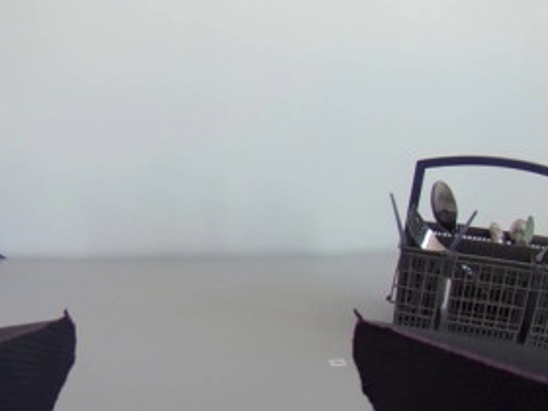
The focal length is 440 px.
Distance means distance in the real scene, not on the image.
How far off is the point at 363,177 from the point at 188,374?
53.1cm

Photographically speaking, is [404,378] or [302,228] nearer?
[404,378]

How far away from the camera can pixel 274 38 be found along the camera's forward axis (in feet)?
2.463

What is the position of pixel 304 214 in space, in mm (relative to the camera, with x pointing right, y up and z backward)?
(57, -16, -823)

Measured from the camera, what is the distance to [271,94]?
30.34 inches

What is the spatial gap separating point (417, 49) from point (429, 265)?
0.500 meters

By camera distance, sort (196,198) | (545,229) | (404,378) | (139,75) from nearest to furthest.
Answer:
(404,378)
(139,75)
(196,198)
(545,229)

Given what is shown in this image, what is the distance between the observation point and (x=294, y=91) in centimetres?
77.6

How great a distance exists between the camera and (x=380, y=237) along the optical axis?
2.815 ft

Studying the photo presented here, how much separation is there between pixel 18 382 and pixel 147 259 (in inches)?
28.72

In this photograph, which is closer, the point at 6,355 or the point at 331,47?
the point at 6,355

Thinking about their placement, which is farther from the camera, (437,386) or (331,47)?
(331,47)

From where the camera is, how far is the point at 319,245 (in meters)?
0.841

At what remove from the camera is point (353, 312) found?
1.906ft

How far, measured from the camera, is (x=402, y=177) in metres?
0.841

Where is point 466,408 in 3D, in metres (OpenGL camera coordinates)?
(0.034, -0.034, -0.065)

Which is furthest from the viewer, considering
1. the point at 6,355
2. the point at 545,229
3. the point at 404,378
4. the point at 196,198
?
the point at 545,229

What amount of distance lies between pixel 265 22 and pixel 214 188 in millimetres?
313

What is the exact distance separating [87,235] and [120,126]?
21.3 cm

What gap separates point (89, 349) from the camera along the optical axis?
0.445 metres

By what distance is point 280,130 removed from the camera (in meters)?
0.785

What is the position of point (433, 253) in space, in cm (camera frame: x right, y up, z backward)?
(17.7, -5.1, -46.6)

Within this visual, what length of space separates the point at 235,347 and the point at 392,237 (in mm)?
482
